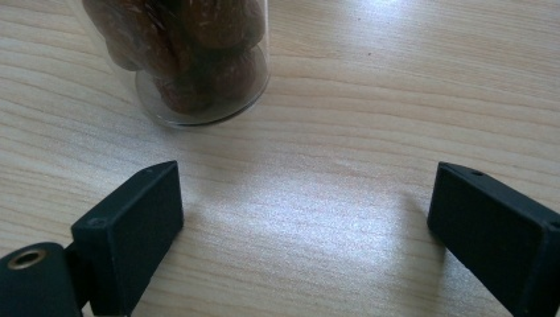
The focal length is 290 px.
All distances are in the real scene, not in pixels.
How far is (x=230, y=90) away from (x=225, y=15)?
0.030m

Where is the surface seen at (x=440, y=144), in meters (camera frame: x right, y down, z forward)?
(0.065, -0.006, 0.115)

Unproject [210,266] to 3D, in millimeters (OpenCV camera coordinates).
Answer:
(-22, 35, 94)

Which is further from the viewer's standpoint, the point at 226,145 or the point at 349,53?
the point at 349,53

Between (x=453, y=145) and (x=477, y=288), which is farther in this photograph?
(x=453, y=145)

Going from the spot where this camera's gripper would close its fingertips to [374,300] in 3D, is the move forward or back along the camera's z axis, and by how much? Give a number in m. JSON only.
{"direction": "back", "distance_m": 0.023}

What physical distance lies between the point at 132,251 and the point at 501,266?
0.084 meters

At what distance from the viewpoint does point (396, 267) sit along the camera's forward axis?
0.094 metres

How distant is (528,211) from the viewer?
0.194 feet

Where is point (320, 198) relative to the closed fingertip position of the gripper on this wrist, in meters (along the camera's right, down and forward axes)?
(0.006, 0.006, -0.008)

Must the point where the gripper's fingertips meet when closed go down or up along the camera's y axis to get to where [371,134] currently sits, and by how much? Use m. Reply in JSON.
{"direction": "up", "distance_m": 0.018}

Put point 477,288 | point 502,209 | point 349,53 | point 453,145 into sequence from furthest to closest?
point 349,53 > point 453,145 > point 477,288 > point 502,209

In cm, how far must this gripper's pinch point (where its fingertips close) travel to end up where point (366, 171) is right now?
2.5

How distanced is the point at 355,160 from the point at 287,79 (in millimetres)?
49

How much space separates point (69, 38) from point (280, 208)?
140 mm

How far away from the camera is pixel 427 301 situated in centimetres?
8.9

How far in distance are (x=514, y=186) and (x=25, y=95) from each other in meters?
0.207

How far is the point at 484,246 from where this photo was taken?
69mm

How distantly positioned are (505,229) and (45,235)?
0.449ft

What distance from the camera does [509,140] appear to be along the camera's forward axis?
116 millimetres

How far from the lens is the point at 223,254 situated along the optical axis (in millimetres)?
96

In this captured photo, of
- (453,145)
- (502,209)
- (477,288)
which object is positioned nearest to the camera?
(502,209)

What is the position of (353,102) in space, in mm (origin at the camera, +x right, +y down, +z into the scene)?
(32, -25, 125)

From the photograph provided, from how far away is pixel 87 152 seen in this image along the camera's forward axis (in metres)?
0.114

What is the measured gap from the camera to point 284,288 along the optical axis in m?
0.091

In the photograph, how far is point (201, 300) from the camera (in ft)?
0.293
